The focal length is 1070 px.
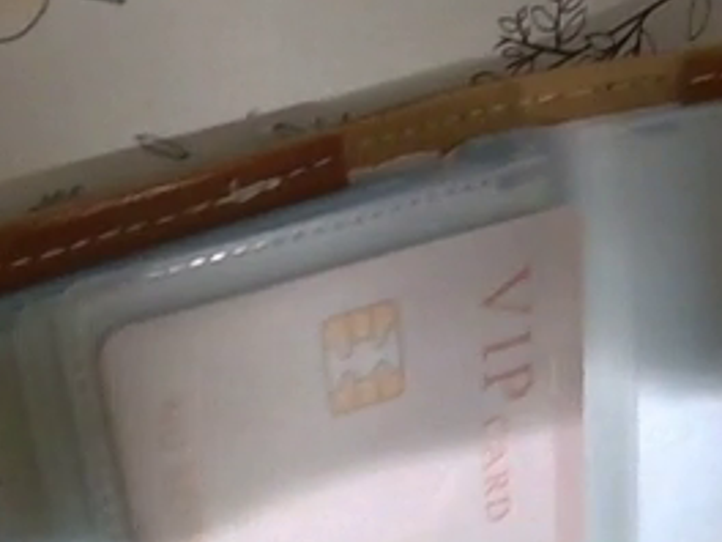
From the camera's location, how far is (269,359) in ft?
0.357

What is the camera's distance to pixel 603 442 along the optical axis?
133mm

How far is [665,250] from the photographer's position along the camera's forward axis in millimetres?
129

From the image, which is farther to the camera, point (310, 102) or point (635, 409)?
point (635, 409)

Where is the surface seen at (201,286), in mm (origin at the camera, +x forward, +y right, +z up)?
(104, -16, -1)

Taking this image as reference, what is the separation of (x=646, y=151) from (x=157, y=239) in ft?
0.186

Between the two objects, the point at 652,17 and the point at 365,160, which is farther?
the point at 652,17

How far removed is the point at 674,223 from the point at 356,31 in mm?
44

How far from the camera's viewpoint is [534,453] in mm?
128

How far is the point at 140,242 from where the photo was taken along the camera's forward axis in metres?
0.103

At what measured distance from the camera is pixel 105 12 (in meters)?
0.098

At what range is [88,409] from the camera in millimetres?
103

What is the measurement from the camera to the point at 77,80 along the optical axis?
3.90 inches

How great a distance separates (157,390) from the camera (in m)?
0.105

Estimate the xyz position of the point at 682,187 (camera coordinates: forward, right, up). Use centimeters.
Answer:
(12.7, 3.7, 1.0)

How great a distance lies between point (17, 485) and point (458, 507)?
0.050 metres

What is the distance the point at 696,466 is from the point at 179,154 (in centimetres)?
8.0

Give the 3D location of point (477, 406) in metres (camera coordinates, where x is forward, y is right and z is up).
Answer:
(0.122, 0.013, -0.015)
